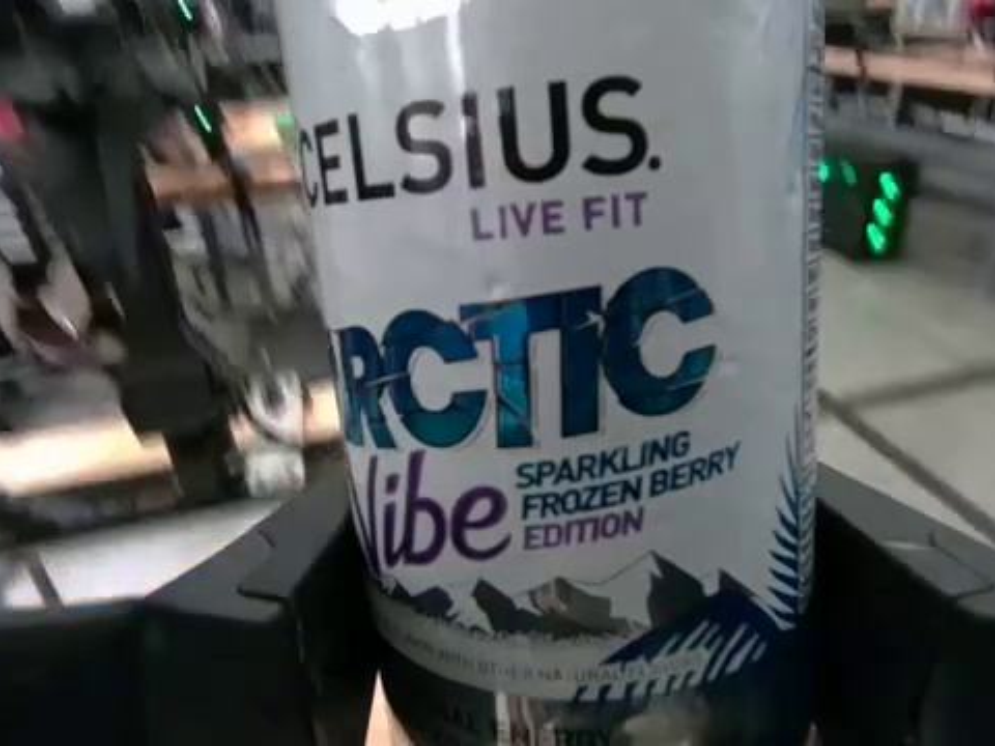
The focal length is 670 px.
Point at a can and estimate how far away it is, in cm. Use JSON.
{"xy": [558, 148], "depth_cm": 6.1}
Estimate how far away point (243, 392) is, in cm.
58.4
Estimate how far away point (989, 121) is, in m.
2.852
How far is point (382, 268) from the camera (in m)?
0.067
